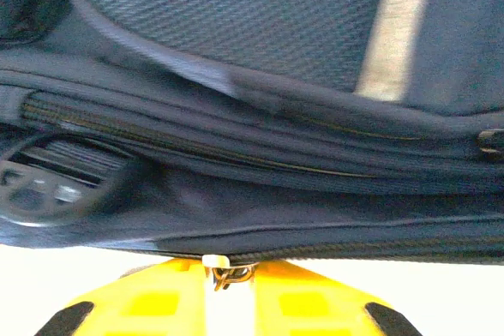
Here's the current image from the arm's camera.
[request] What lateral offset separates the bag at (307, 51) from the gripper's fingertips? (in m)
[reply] right: 0.021 m
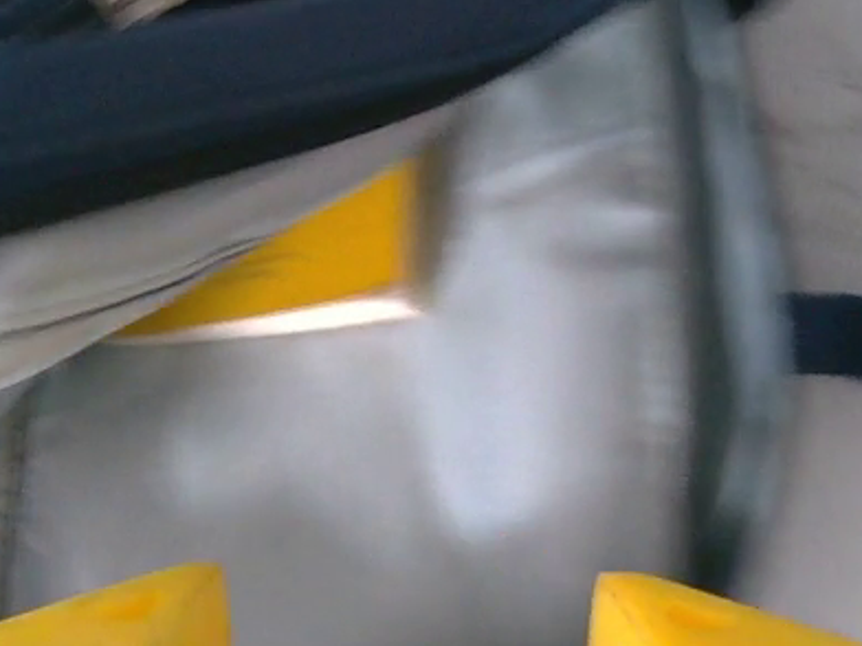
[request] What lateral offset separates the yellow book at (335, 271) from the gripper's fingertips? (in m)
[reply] left: 0.024 m
